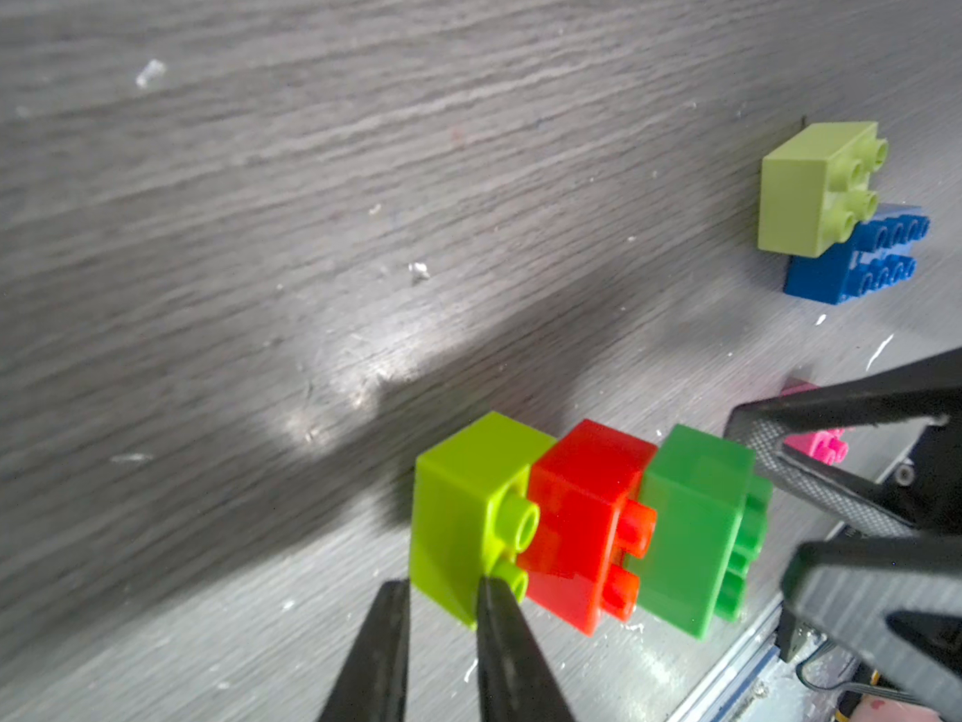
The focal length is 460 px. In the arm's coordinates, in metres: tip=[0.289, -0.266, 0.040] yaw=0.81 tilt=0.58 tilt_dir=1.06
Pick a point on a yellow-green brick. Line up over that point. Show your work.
Yellow-green brick: at (466, 499)
Going straight down, the gripper lands at: (431, 601)
Error right in the image ≈ 0.005 m
Error up in the image ≈ 0.024 m
Image right, in the arm's axes = (cos(yaw), sin(yaw)) = (cos(0.81), sin(0.81)) = (0.689, 0.724)
Image up, in the arm's axes = (-sin(yaw), cos(yaw)) = (-0.724, 0.689)
Move = error right × image right + error up × image up = 0.005 × (0.689, 0.724) + 0.024 × (-0.724, 0.689) = (-0.014, 0.020) m
Target = tip + move = (0.289, -0.266) + (-0.014, 0.020) = (0.275, -0.246) m
Distance to move = √((-0.014)² + 0.020²) = 0.024 m
Lined up to begin with (within 0.02 m)? 0.024 ≥ 0.02, so no
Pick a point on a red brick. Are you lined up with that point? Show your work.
Red brick: at (586, 514)
Going straight down, the gripper lands at: (431, 601)
Error right in the image ≈ 0.027 m
Error up in the image ≈ 0.018 m
Image right, in the arm's axes = (cos(yaw), sin(yaw)) = (cos(0.81), sin(0.81)) = (0.689, 0.724)
Image up, in the arm's axes = (-sin(yaw), cos(yaw)) = (-0.724, 0.689)
Move = error right × image right + error up × image up = 0.027 × (0.689, 0.724) + 0.018 × (-0.724, 0.689) = (0.006, 0.032) m
Target = tip + move = (0.289, -0.266) + (0.006, 0.032) = (0.295, -0.234) m
Distance to move = √(0.006² + 0.032²) = 0.033 m
Lined up (within 0.02 m)? 0.033 ≥ 0.02, so no
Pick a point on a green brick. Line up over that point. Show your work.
Green brick: at (694, 521)
Going straight down, the gripper lands at: (431, 601)
Error right in the image ≈ 0.048 m
Error up in the image ≈ 0.015 m
Image right, in the arm's axes = (cos(yaw), sin(yaw)) = (cos(0.81), sin(0.81)) = (0.689, 0.724)
Image up, in the arm's axes = (-sin(yaw), cos(yaw)) = (-0.724, 0.689)
Move = error right × image right + error up × image up = 0.048 × (0.689, 0.724) + 0.015 × (-0.724, 0.689) = (0.022, 0.045) m
Target = tip + move = (0.289, -0.266) + (0.022, 0.045) = (0.311, -0.221) m
Distance to move = √(0.022² + 0.045²) = 0.050 m
Lined up to begin with (within 0.02 m)? 0.050 ≥ 0.02, so no
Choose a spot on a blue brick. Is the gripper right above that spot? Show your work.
Blue brick: at (838, 269)
Going straight down, the gripper lands at: (431, 601)
Error right in the image ≈ 0.177 m
Error up in the image ≈ 0.047 m
Image right, in the arm's axes = (cos(yaw), sin(yaw)) = (cos(0.81), sin(0.81)) = (0.689, 0.724)
Image up, in the arm's axes = (-sin(yaw), cos(yaw)) = (-0.724, 0.689)
Move = error right × image right + error up × image up = 0.177 × (0.689, 0.724) + 0.047 × (-0.724, 0.689) = (0.088, 0.161) m
Target = tip + move = (0.289, -0.266) + (0.088, 0.161) = (0.377, -0.105) m
Distance to move = √(0.088² + 0.161²) = 0.183 m
Lined up (within 0.02 m)? 0.183 ≥ 0.02, so no
